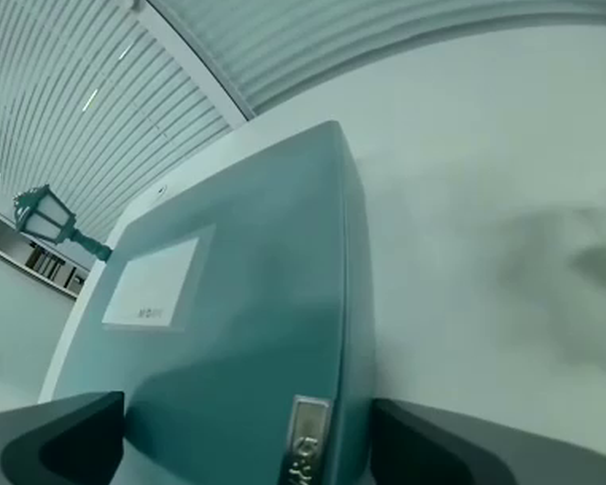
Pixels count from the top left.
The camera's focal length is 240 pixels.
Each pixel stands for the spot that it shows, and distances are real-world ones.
What's the distance between pixel <137, 145> and pixel <287, 258>? about 55.1 cm
Locate the folder and estimate the distance from the camera (cm). (Use 'can't see it' if it's out of view.) <226, 355>, 6.6 cm
